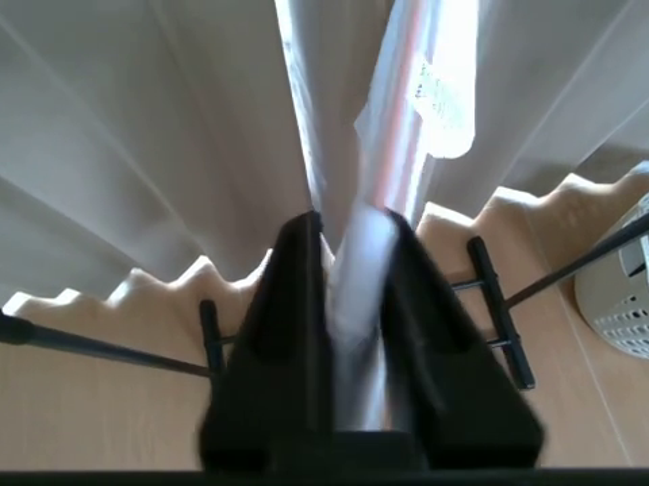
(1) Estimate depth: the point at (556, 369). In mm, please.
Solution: 1148 millimetres
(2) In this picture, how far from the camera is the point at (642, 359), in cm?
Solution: 114 centimetres
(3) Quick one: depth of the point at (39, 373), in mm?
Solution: 1226 millimetres
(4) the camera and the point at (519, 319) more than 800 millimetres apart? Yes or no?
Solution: yes
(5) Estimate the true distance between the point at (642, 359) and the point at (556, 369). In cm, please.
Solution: 22 centimetres
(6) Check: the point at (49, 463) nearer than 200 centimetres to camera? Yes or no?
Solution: yes
